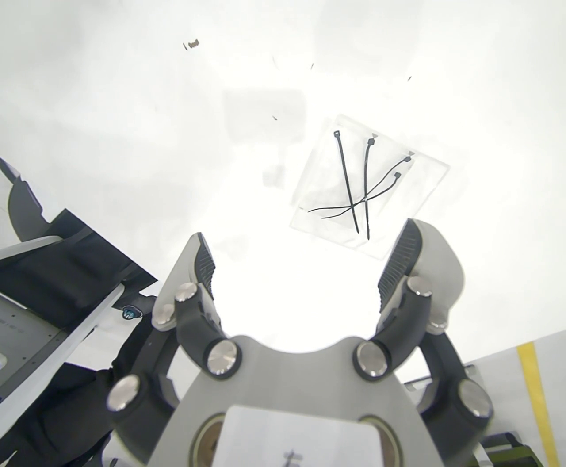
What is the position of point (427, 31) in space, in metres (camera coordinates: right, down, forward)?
(0.093, -0.136, 0.143)

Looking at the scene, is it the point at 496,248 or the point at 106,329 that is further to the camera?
the point at 106,329

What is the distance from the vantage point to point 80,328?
400 mm

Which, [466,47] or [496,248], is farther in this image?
[496,248]

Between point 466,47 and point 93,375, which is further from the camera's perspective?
point 93,375

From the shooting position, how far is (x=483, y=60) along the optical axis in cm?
15.0

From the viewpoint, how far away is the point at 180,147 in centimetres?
18.2

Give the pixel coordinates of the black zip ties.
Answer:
[365, 187]

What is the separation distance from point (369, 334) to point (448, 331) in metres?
0.111

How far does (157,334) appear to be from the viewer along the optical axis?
79 millimetres

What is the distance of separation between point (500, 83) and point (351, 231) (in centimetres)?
16.9

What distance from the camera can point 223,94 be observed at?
16.3cm

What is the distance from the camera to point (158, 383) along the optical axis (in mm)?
68

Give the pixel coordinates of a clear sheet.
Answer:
(425, 177)

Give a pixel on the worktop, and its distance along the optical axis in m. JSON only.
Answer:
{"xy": [133, 132], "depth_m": 0.176}

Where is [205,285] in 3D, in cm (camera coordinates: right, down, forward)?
(-4.6, 3.3, 9.6)

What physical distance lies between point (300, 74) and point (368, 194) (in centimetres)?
12.0

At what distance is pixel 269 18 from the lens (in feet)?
0.468

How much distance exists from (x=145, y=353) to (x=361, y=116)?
7.87 inches

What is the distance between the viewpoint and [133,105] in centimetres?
16.7
